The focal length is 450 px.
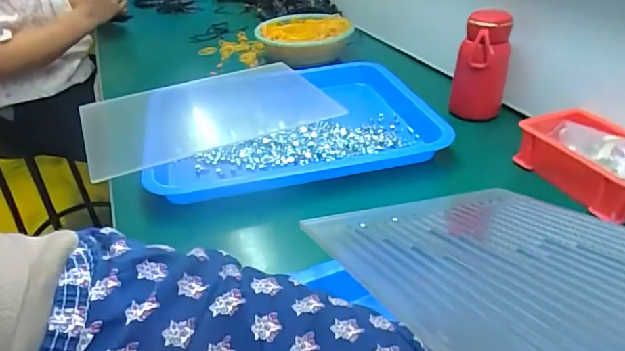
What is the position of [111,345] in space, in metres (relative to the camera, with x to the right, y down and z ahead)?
(-0.087, 0.073, 0.189)

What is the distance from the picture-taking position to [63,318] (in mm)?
181

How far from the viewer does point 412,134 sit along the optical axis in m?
0.628

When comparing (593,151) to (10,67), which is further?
(10,67)

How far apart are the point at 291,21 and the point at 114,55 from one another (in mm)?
493

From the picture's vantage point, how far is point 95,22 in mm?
1017

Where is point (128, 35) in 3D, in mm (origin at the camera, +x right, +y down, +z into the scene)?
(-465, -353, 1100)

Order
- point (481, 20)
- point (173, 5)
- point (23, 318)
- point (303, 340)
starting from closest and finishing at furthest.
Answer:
point (23, 318), point (303, 340), point (481, 20), point (173, 5)

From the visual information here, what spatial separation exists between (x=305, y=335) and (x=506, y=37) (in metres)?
0.527

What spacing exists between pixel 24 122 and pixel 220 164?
678 millimetres

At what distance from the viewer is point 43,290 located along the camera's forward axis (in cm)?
18.2

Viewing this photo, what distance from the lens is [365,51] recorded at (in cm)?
94.1

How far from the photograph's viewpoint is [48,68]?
3.224 feet

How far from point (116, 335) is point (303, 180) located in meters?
0.349

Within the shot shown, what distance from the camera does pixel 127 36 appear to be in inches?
43.11

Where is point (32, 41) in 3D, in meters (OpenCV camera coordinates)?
(-0.608, -0.290, 0.938)

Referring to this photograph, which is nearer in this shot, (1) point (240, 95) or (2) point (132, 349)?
(2) point (132, 349)

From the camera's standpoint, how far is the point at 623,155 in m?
0.491

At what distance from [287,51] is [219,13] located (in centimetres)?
54.4

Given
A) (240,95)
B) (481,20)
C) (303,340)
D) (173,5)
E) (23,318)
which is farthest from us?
(173,5)

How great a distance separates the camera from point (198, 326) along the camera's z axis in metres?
0.212

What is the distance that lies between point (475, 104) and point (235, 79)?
0.381m

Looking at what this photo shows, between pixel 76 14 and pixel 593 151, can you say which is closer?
pixel 593 151
